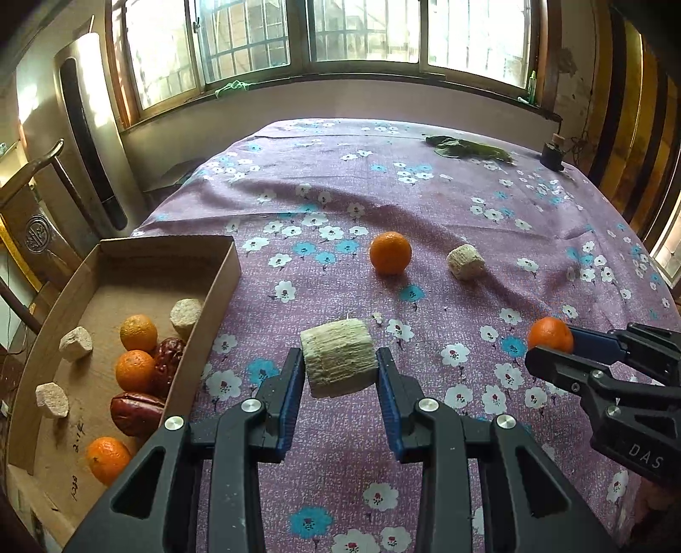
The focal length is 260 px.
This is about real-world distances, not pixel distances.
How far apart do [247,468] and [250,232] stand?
26.1 cm

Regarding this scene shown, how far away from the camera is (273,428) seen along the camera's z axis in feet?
0.234

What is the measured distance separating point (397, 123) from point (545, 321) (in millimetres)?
617

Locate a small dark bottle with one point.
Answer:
(552, 154)

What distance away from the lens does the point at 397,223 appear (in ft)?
0.861

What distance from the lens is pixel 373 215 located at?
0.273m

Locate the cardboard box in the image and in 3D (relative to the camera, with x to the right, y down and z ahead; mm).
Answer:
[221, 277], at (-91, -7, 187)

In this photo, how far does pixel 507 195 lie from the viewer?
32.3cm

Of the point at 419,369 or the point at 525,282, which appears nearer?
the point at 419,369

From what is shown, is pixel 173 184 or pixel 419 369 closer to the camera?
pixel 419 369

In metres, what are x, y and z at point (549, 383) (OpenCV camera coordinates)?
(0.161, 0.074, 0.142)

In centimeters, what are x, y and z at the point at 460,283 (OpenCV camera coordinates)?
(10.6, -0.3, 21.2)

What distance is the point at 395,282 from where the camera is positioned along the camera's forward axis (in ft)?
0.713

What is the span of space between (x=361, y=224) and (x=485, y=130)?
1204 millimetres

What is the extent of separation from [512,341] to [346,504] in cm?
16.8

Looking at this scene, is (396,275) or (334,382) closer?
(334,382)

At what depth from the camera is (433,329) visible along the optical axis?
0.604ft

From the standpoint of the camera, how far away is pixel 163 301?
20.3cm

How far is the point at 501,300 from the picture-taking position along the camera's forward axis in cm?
20.1
